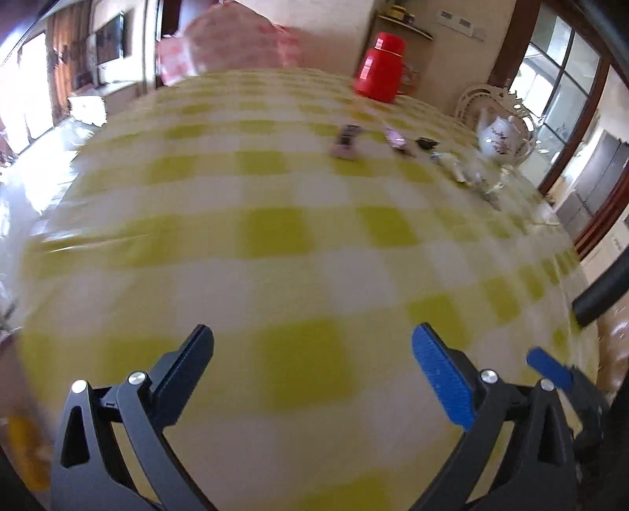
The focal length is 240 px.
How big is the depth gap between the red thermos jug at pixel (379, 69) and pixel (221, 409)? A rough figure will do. 427 millimeters
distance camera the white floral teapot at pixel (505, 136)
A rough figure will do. 479 millimeters
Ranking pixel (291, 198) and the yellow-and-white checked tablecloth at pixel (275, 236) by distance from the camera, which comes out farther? pixel (291, 198)
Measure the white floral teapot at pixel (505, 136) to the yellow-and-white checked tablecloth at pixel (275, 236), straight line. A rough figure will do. 746 millimeters
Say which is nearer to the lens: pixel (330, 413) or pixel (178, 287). pixel (330, 413)
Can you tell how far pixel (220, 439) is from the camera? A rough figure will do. 103 millimeters
